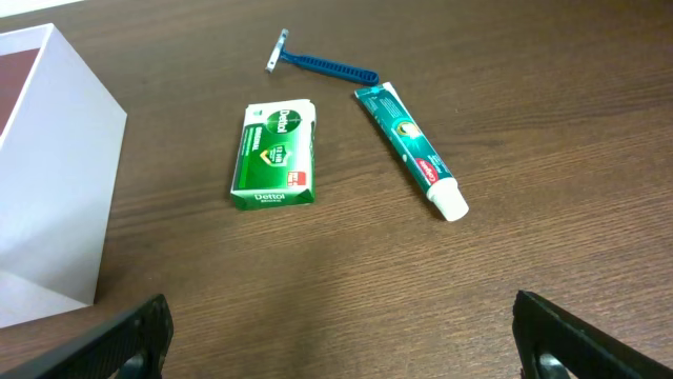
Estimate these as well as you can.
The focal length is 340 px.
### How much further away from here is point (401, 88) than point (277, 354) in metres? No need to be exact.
0.12

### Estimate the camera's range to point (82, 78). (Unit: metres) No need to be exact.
0.27

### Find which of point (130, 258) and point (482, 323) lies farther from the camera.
point (130, 258)

